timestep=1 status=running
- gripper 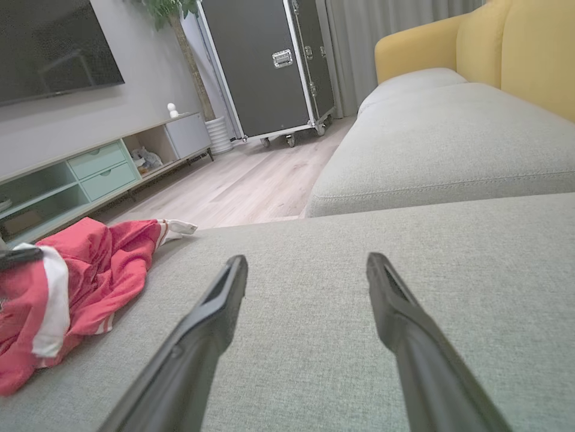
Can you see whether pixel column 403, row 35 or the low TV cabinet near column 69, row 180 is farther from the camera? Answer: pixel column 403, row 35
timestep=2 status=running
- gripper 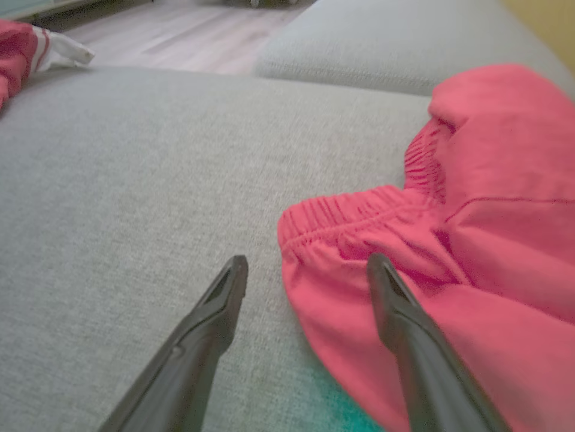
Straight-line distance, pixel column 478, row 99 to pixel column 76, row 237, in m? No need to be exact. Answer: 0.2
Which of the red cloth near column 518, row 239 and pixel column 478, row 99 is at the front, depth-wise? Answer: red cloth near column 518, row 239
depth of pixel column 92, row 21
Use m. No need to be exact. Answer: 2.0
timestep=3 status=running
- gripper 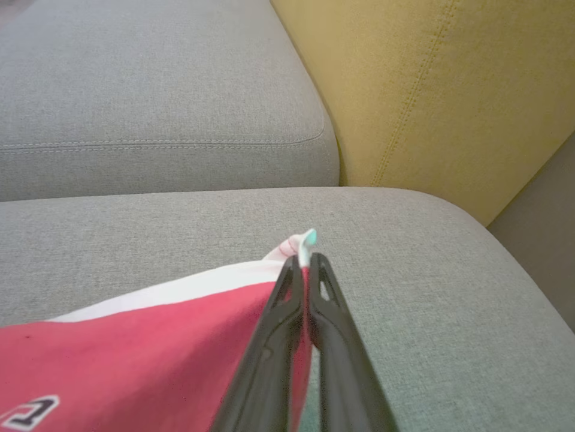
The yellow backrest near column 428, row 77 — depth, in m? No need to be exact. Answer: 0.3
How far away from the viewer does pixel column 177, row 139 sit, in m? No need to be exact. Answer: 0.4
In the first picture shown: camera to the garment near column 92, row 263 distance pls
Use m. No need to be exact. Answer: 0.3
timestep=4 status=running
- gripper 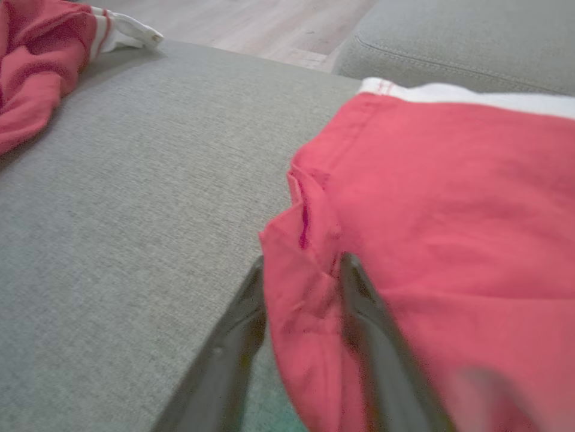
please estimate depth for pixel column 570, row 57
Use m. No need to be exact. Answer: 0.3
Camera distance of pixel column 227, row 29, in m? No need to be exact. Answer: 1.2
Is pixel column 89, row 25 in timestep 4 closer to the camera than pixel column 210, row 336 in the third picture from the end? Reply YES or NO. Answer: NO.
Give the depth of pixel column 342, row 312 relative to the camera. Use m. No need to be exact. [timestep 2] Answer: 0.1
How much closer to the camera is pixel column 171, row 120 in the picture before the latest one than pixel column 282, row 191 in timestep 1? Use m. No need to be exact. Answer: 1.3
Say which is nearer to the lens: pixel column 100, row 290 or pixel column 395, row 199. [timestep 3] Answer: pixel column 100, row 290
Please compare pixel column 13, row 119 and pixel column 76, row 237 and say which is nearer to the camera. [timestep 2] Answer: pixel column 76, row 237
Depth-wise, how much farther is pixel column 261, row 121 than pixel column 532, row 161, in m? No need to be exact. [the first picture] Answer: 2.2
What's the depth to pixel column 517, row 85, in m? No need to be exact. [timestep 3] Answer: 0.3
